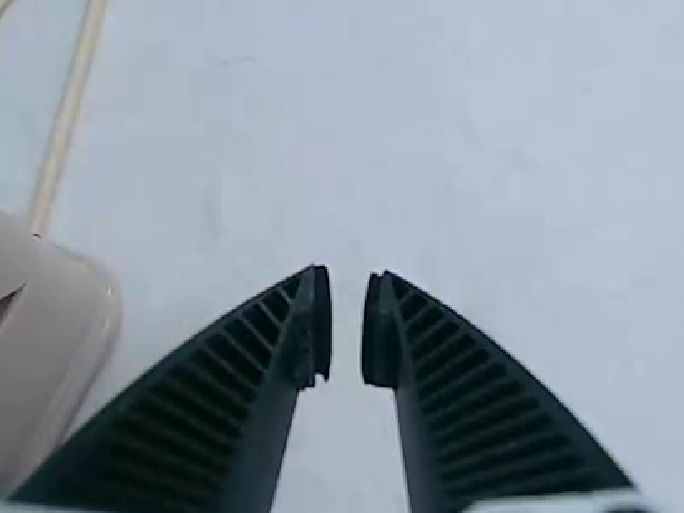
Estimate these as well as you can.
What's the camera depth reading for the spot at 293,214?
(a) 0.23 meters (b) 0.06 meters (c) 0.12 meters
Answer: a
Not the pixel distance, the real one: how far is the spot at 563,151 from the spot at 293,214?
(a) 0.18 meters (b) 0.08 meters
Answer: b
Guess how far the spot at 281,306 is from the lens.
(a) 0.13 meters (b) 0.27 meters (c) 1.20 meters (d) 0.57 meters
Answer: a
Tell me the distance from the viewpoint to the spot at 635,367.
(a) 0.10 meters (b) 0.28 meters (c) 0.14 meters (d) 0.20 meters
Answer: d
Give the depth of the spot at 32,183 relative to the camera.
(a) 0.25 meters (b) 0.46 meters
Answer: a
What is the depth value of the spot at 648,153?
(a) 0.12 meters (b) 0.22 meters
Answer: b
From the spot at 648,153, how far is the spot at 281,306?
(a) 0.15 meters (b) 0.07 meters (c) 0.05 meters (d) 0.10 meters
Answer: a
